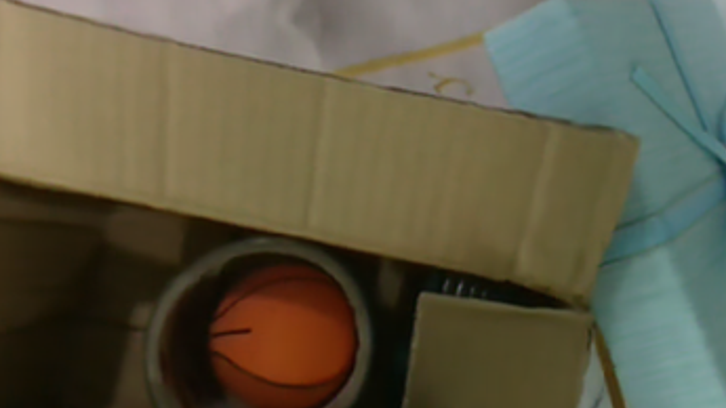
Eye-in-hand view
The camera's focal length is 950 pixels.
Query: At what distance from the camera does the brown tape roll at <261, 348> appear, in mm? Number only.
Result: 374
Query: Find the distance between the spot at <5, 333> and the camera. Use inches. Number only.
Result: 14.5
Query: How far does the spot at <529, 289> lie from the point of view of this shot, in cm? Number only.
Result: 29.1
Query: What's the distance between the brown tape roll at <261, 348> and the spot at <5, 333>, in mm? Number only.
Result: 93
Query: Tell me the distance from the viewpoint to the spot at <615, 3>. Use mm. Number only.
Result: 313
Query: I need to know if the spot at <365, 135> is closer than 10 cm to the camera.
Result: No
